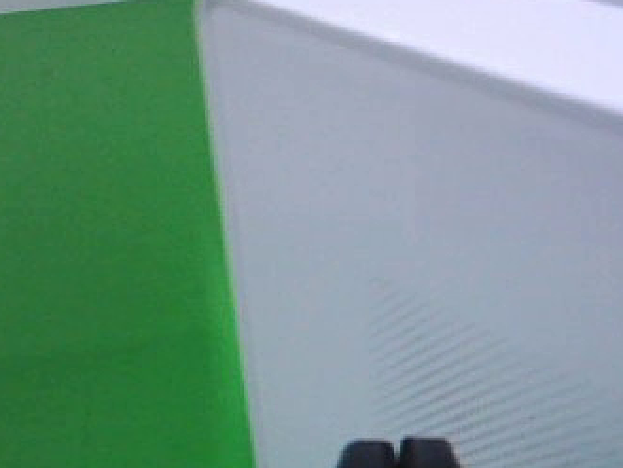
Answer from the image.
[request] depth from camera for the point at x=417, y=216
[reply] About 14.9 cm.
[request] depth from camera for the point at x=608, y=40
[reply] About 12.9 cm.
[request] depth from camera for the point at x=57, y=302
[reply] About 57.2 cm.
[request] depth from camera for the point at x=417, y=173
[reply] About 14.5 cm.
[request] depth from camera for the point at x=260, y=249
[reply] About 18.8 cm.
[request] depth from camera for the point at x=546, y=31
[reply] About 13.3 cm.
